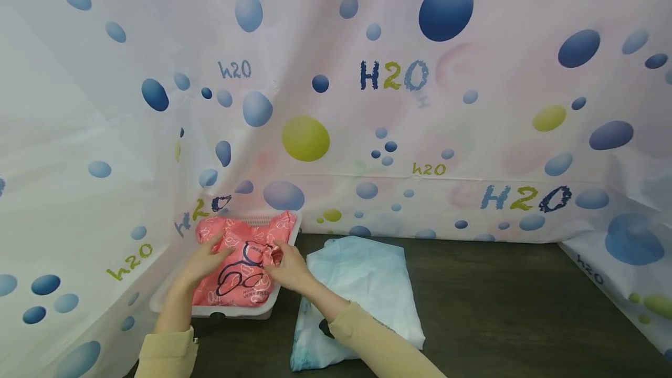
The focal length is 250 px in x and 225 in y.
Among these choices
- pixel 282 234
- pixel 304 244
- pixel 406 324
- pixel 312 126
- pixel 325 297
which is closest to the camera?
pixel 325 297

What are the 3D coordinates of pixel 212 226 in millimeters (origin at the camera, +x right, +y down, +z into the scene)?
(-327, 109, 649)

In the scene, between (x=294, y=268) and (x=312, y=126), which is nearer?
(x=294, y=268)

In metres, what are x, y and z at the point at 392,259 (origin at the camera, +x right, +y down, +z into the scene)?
(0.143, 0.204, 0.642)

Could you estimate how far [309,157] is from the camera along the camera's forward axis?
0.629 metres

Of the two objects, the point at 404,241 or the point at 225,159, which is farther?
the point at 404,241

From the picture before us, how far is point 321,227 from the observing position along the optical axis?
2.546ft

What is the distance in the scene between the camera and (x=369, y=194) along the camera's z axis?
67.8 centimetres

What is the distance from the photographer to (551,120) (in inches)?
19.76

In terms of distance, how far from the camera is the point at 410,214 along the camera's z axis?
698mm

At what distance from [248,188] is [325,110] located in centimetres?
34.1

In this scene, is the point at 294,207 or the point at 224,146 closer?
the point at 224,146

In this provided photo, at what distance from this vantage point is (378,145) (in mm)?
590

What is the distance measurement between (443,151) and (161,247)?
656mm

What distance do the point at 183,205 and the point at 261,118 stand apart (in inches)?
12.21

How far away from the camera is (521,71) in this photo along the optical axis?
45.9 centimetres

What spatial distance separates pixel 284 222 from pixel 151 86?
16.93 inches

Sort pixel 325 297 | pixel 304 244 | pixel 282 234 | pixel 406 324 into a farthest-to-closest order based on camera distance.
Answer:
1. pixel 304 244
2. pixel 282 234
3. pixel 406 324
4. pixel 325 297

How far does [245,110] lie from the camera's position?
52.6 centimetres

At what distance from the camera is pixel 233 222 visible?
70.4 cm

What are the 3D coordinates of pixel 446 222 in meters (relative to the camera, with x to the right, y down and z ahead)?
(0.311, 0.107, 0.700)

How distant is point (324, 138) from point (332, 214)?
26.3cm

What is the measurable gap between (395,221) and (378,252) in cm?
11.8
